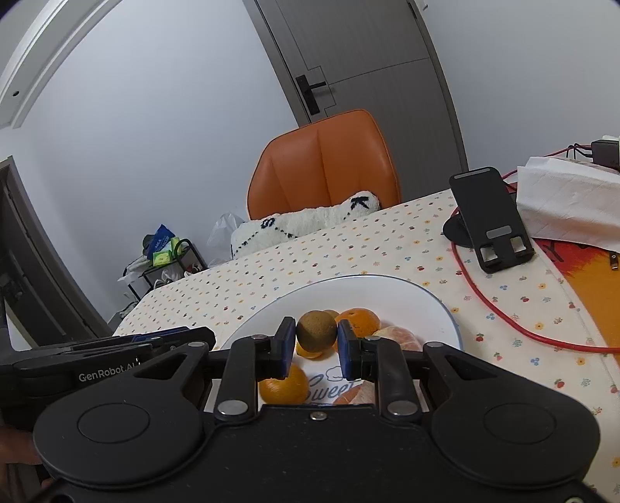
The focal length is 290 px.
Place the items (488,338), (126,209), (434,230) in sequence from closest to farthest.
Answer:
(488,338) < (434,230) < (126,209)

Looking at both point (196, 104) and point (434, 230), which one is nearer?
point (434, 230)

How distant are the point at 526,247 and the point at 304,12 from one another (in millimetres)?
1631

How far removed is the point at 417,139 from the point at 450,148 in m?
0.214

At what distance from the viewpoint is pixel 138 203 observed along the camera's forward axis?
177.9cm

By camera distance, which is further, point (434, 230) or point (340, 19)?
point (340, 19)

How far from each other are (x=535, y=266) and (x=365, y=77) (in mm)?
1489

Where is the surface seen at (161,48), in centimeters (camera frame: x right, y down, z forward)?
(-97.9, -129.2, 124.1)

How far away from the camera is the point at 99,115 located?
1430 millimetres

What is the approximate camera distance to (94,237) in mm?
1943

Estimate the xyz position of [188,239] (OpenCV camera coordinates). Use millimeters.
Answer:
(-921, -123, 1907)

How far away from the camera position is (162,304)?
49.5 cm

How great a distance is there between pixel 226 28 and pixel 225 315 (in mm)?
1663

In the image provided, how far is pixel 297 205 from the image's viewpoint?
2.750 ft

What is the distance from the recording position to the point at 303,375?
8.38 inches

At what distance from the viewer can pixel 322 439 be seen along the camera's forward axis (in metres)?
0.048

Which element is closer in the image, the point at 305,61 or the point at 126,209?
the point at 305,61

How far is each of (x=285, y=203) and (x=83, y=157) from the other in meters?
1.973

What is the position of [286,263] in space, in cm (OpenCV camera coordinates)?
(-5.0, 1.0, 43.8)

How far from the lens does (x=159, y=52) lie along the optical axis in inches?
49.49

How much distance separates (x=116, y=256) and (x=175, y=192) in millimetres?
921

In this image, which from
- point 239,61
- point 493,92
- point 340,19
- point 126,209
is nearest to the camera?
point 493,92

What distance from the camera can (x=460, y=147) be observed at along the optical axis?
4.859 feet
